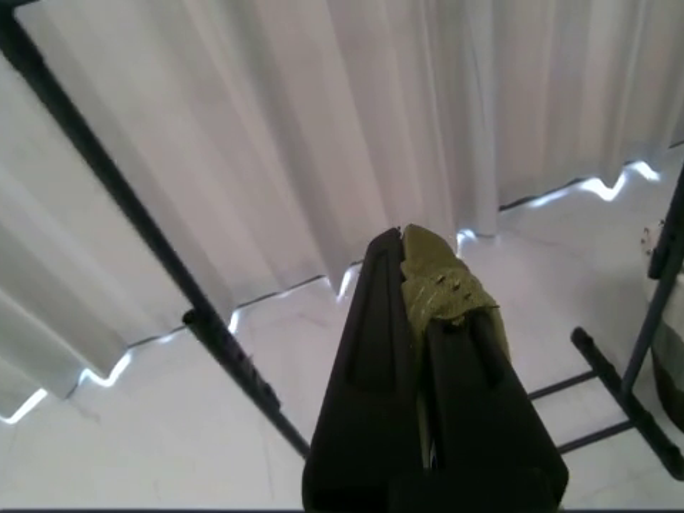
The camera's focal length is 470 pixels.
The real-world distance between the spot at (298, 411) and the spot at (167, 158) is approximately 0.8 m.
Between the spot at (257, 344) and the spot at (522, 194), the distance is 1.0 m.
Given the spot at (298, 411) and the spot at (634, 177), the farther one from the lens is the spot at (634, 177).
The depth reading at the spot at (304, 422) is 1.3 m.
